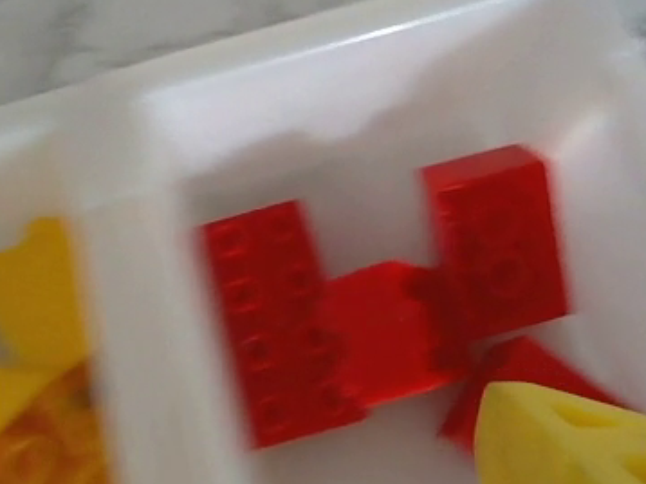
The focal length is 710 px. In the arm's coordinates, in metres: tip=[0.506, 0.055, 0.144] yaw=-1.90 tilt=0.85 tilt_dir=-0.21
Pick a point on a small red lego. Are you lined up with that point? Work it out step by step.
Small red lego: pixel (388, 309)
Where the gripper would land if lowered vertically: (280, 436)
Gap right in the image ≈ 0.030 m
Gap up in the image ≈ 0.028 m
Image right, in the arm's axes = (cos(yaw), sin(yaw)) = (cos(-1.90), sin(-1.90)) = (-0.323, -0.946)
Image up, in the arm's axes = (-sin(yaw), cos(yaw)) = (0.946, -0.323)
Move = gap right × image right + gap up × image up = 0.030 × (-0.323, -0.946) + 0.028 × (0.946, -0.323) = (0.017, -0.037) m
New position = tip + move = (0.506, 0.055) + (0.017, -0.037) = (0.523, 0.018) m
Length of the move = √(0.017² + (-0.037)²) = 0.041 m
Lined up (within 0.02 m)? 0.041 ≥ 0.02, so no
